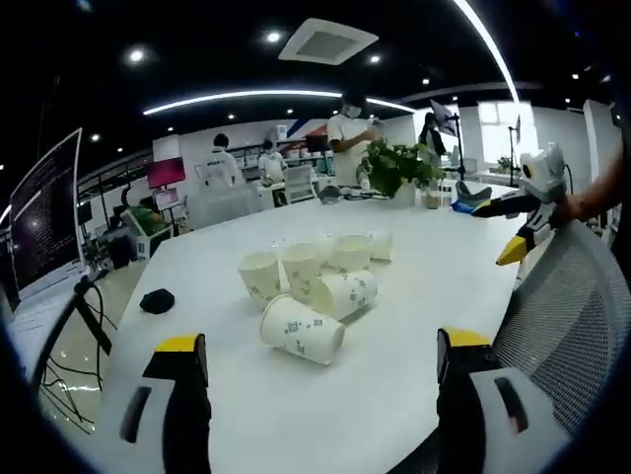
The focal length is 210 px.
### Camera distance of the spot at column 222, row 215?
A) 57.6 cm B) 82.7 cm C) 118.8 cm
C

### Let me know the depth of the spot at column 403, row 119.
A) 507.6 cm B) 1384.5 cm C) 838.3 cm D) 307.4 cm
A

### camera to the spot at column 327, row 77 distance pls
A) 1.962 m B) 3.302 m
B

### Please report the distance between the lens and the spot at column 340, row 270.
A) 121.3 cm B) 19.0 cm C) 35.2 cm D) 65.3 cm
C

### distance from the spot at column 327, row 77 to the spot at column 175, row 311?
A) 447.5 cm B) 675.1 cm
A

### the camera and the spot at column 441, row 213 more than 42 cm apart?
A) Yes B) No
A

